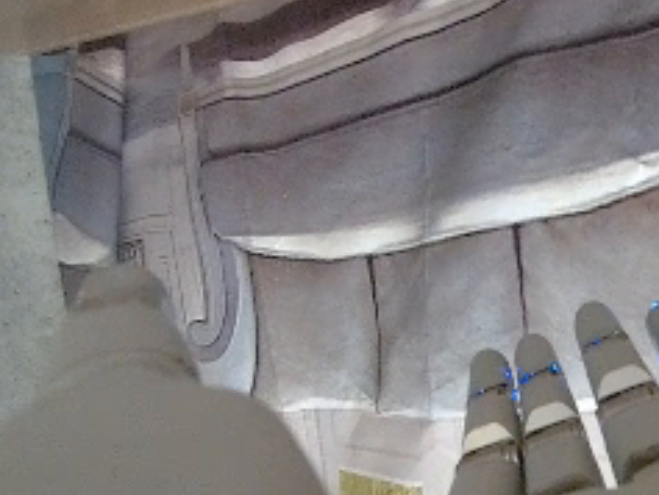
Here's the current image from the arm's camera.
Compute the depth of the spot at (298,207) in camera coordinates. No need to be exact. 684mm or so.
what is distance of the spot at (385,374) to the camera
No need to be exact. Somewhere near 614mm.
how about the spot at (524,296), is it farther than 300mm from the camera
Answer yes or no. Yes.
